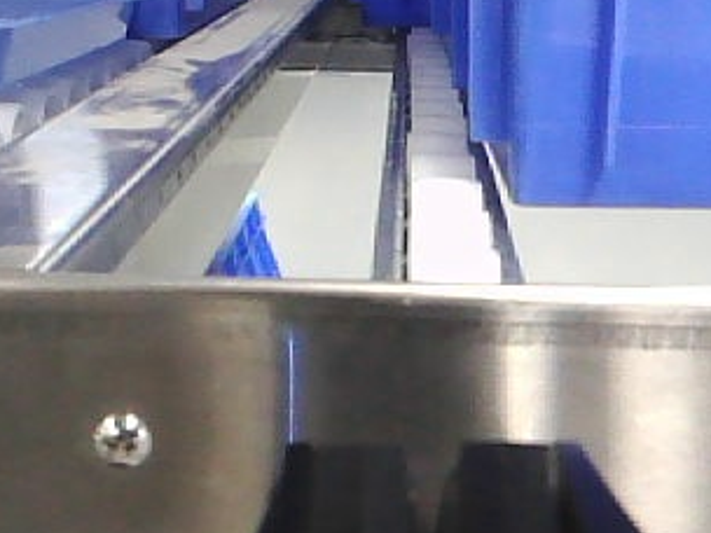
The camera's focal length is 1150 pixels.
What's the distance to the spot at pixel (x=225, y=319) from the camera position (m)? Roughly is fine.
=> 0.19 m
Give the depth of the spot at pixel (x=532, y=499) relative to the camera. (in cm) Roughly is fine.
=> 10 cm
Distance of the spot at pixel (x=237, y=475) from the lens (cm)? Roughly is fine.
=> 20 cm
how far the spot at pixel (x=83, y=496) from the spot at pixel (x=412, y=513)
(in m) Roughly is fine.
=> 0.11 m
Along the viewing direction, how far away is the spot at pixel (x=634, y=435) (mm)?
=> 196 mm
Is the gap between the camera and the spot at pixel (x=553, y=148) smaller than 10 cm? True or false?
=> false
